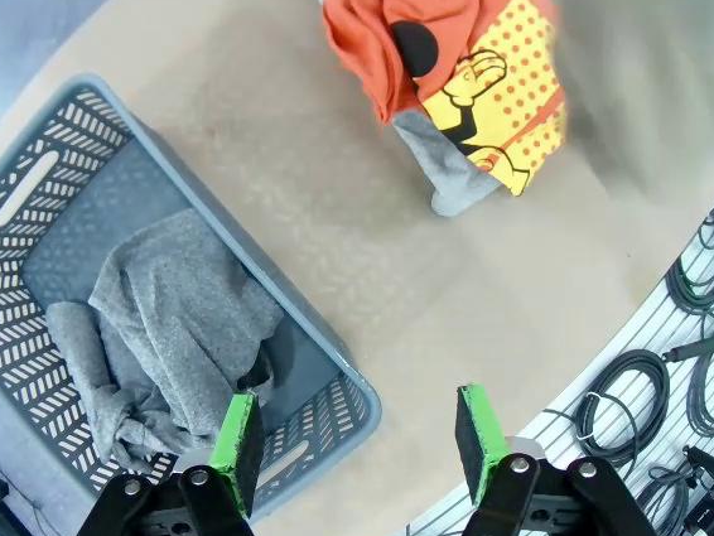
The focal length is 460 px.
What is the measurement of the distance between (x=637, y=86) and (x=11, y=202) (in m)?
0.612

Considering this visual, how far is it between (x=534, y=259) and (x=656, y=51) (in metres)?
0.292

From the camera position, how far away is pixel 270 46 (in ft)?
1.201

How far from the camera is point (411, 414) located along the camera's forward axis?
16.06 inches

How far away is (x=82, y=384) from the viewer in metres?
0.290

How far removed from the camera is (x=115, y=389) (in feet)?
1.028

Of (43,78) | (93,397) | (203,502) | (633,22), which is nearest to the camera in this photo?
(203,502)

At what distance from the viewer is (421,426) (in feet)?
1.346

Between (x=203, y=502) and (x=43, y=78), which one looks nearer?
(x=203, y=502)

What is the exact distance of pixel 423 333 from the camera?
401 millimetres

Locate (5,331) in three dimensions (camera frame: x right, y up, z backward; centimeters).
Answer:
(-29.5, -5.3, -30.1)

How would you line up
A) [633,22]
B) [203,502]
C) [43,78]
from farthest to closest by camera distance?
1. [633,22]
2. [43,78]
3. [203,502]

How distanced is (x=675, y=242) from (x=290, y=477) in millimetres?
447

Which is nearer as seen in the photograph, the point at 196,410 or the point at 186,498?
the point at 186,498

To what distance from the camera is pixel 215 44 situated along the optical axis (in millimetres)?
362

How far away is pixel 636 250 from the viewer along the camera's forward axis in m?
0.411

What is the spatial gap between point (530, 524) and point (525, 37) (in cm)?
33.6

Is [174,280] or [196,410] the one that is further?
[174,280]

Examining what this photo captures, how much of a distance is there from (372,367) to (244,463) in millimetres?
295

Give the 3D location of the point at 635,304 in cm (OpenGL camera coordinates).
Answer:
(29.2, -3.8, -41.7)

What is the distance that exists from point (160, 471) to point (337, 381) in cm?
17.7

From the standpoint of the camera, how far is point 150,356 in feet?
0.979

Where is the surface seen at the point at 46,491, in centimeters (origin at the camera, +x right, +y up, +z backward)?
(-116.3, -84.3, -128.4)
